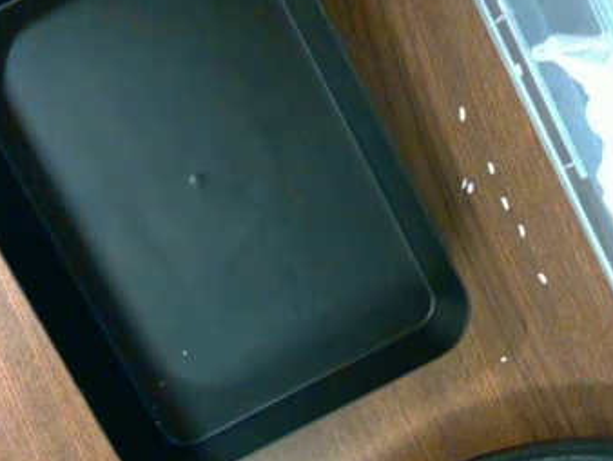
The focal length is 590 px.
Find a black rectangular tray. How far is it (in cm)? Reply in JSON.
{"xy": [142, 100], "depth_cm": 30.8}
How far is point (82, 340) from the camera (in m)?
0.307
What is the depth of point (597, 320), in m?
0.328
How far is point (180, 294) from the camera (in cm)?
31.8
